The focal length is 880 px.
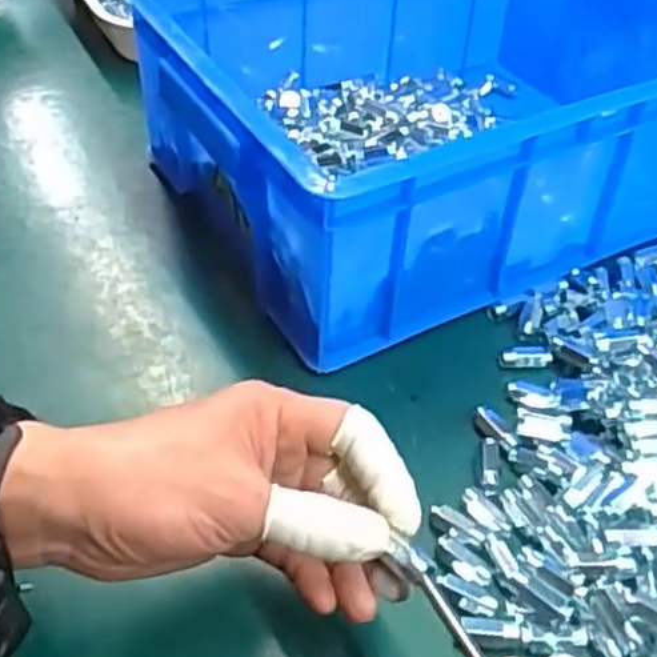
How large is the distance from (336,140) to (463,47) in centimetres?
24.0

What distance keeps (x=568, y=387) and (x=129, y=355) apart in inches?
9.44

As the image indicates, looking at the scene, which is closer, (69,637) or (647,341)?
(69,637)

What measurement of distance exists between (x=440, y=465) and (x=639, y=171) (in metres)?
0.22

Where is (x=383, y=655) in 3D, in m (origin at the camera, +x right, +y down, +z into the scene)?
(0.023, 0.137, 0.383)

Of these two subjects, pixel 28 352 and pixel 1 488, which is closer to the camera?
pixel 1 488

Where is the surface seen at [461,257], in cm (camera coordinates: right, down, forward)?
(7.6, -4.1, 50.2)

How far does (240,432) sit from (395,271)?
16.4 cm

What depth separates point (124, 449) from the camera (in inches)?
12.84

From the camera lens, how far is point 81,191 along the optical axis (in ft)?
1.96

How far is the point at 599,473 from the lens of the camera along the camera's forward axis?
16.66 inches

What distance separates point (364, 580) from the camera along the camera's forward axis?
34.3 cm

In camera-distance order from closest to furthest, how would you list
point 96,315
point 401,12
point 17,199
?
point 96,315 < point 17,199 < point 401,12

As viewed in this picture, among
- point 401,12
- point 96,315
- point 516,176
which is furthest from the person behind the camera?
point 401,12

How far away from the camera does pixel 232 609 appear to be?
1.292 ft

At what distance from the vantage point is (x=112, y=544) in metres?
0.32

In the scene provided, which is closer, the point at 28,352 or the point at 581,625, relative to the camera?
the point at 581,625

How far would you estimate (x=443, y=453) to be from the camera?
45.5 cm

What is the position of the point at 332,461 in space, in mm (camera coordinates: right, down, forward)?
(1, 54, 367)

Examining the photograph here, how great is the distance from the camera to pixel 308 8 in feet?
2.05

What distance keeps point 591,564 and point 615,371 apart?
0.392 ft

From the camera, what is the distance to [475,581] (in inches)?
15.62

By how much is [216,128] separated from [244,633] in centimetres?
24.9
